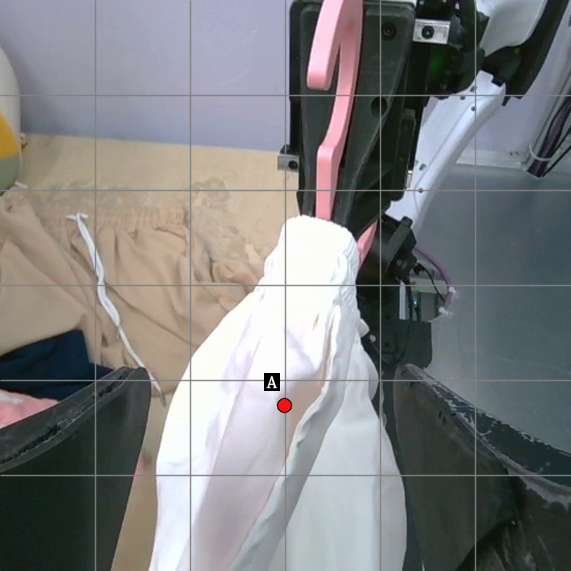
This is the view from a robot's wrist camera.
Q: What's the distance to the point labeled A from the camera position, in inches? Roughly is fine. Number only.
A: 7
